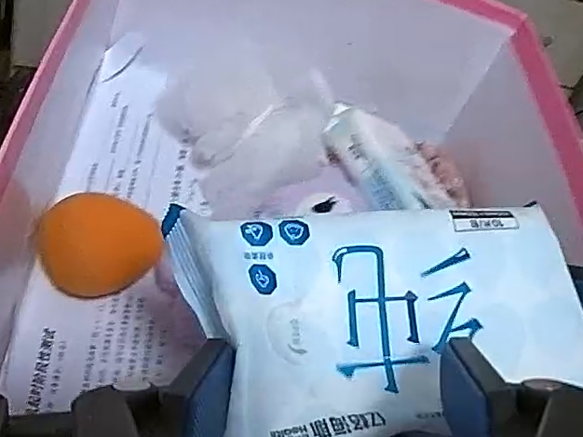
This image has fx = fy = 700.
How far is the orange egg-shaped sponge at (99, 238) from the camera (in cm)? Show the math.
Actual size ≈ 4.1 cm
Edges: (99, 192), (99, 299)
Apparent size = 299 - 192 = 107 px
Distance = focal length * actual size / apparent size = 700 * 4.1 / 107 = 26.8 cm
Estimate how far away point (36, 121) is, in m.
0.190
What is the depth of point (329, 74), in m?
0.362
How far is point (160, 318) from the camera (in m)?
0.268
